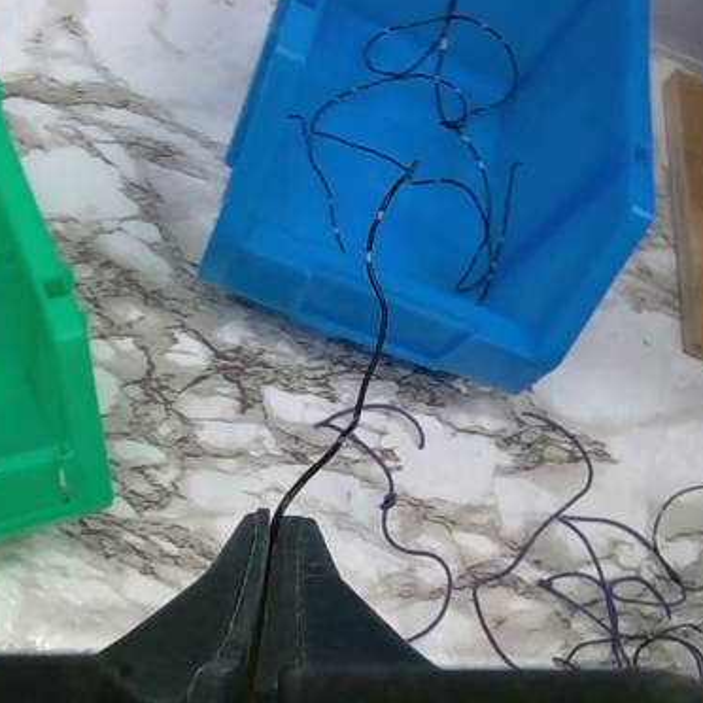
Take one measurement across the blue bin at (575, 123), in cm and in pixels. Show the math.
True size ≈ 15.4 cm
Edge pixels: (249, 94), (653, 207)
Apparent size = √((653 − 249)² + (207 − 94)²) = 420 px
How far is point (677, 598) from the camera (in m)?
0.358
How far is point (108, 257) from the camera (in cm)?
31.9
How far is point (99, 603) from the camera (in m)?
0.269
